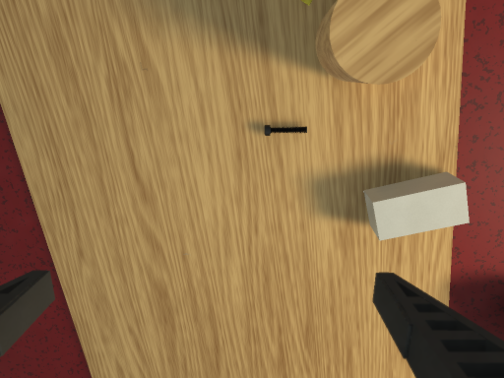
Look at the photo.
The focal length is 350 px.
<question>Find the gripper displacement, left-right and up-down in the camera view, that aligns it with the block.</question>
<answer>4.0 inches to the right and 0.1 inches up in the tool frame.</answer>
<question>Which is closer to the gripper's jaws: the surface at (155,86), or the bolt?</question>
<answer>The bolt is nearer.</answer>
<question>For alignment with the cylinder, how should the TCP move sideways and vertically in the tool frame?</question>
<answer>2.4 inches to the right and 3.2 inches up should do it.</answer>
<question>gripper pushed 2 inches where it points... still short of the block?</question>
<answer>Yes.</answer>
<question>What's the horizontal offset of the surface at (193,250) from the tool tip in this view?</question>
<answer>1.0 inches to the left.</answer>
